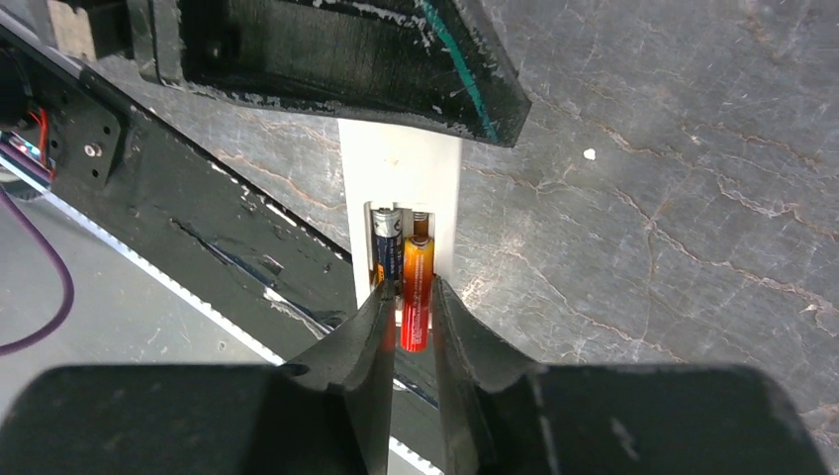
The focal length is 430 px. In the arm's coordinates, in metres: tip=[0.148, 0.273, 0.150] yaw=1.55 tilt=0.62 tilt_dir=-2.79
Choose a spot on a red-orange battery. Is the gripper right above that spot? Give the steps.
Red-orange battery: at (418, 274)
Going straight down, the gripper lands at: (413, 287)
Offset right in the image ≈ 0.002 m
Offset up in the image ≈ 0.006 m
Image right, in the arm's axes = (cos(yaw), sin(yaw)) = (cos(1.55), sin(1.55)) = (0.021, 1.000)
Image up, in the arm's axes = (-sin(yaw), cos(yaw)) = (-1.000, 0.021)
Move = offset right × image right + offset up × image up = 0.002 × (0.021, 1.000) + 0.006 × (-1.000, 0.021) = (-0.006, 0.002) m
Goal = tip + move = (0.148, 0.273) + (-0.006, 0.002) = (0.142, 0.275) m
Distance to move = √((-0.006)² + 0.002²) = 0.006 m
Lined up (within 0.02 m)? 0.006 < 0.02, so yes
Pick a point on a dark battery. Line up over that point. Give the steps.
Dark battery: at (386, 217)
Going straight down, the gripper lands at: (413, 287)
Offset right in the image ≈ -0.007 m
Offset up in the image ≈ 0.027 m
Image right, in the arm's axes = (cos(yaw), sin(yaw)) = (cos(1.55), sin(1.55)) = (0.021, 1.000)
Image up, in the arm's axes = (-sin(yaw), cos(yaw)) = (-1.000, 0.021)
Move = offset right × image right + offset up × image up = -0.007 × (0.021, 1.000) + 0.027 × (-1.000, 0.021) = (-0.027, -0.006) m
Goal = tip + move = (0.148, 0.273) + (-0.027, -0.006) = (0.121, 0.267) m
Distance to move = √((-0.027)² + (-0.006)²) = 0.028 m
Lined up before the move (within 0.02 m)? 0.028 ≥ 0.02, so no
